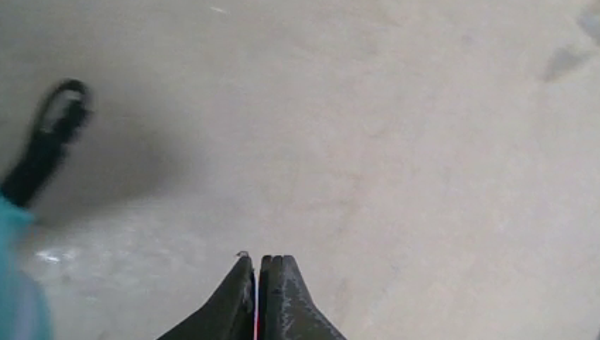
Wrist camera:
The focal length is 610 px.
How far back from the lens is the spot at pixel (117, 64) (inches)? 6.0
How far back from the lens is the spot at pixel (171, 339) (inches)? 3.6
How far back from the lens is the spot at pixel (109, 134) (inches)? 6.1
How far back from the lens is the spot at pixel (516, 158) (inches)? 10.2
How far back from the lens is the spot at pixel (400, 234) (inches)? 9.1
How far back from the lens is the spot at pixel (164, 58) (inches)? 6.2
